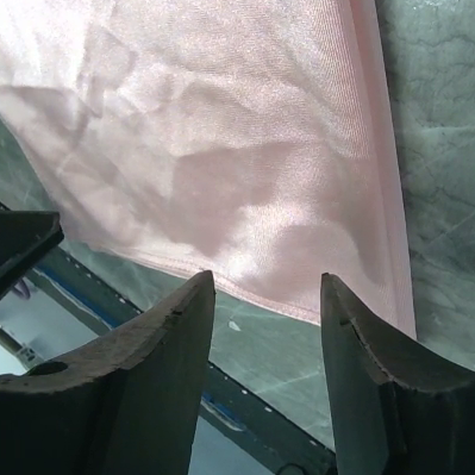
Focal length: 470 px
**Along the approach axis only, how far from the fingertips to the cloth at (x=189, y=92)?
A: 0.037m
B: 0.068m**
B

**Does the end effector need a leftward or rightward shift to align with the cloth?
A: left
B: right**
A

